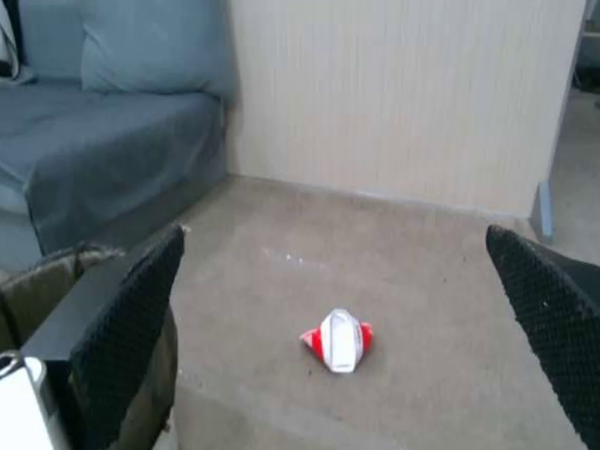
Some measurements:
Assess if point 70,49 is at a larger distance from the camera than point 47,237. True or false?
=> true
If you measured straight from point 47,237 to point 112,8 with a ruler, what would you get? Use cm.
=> 80.3
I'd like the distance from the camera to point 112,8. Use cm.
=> 132.1
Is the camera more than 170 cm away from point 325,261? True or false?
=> false
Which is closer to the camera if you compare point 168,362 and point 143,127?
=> point 168,362
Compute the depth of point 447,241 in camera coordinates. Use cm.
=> 110.4
